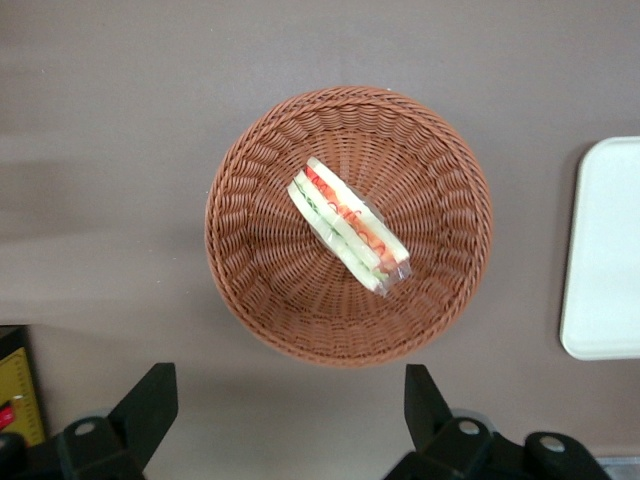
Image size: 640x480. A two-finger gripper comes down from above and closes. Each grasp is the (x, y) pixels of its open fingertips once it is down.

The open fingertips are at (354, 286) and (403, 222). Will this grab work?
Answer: Yes

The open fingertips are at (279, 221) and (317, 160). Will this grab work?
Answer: No

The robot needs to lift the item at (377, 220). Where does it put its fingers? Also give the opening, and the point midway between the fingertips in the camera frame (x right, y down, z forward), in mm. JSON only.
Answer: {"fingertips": [[340, 274], [385, 207]], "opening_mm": 73, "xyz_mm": [36, -3, 346]}

